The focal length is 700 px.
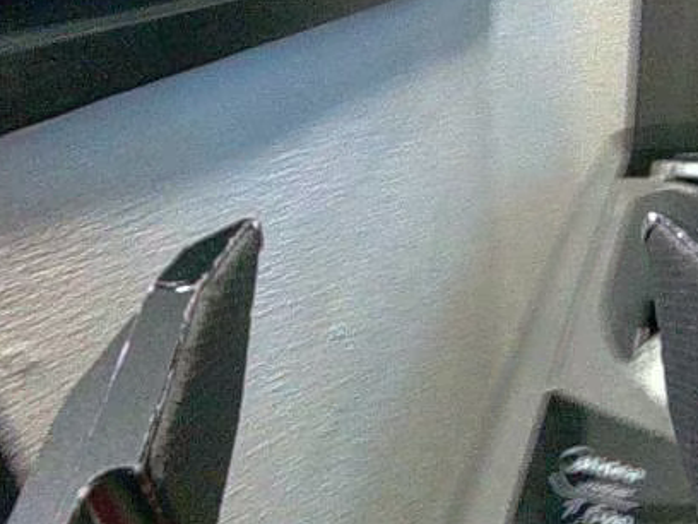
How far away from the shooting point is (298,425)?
42.1cm

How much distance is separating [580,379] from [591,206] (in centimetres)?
22.1

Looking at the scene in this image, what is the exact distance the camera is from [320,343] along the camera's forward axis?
43.4 cm

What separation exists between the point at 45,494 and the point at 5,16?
0.726 feet

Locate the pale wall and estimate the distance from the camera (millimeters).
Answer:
(349, 192), 448 millimeters

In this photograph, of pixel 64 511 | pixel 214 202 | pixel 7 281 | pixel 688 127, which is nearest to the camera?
pixel 64 511

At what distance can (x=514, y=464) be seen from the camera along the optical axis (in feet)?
0.936

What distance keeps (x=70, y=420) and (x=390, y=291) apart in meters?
0.451

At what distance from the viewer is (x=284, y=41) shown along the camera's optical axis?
1.200 ft

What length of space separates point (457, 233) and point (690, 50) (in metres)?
0.252

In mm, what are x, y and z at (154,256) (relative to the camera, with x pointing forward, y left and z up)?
(297, 82, 3)

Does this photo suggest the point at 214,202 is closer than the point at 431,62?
Yes

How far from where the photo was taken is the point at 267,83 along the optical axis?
35.4 cm

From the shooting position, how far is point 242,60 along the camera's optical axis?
0.334 m

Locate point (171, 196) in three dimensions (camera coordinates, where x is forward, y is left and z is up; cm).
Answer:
(30.2, 7.6, 2.8)

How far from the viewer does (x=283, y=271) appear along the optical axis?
1.272 ft

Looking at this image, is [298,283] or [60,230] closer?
[60,230]

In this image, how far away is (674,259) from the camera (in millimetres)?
97
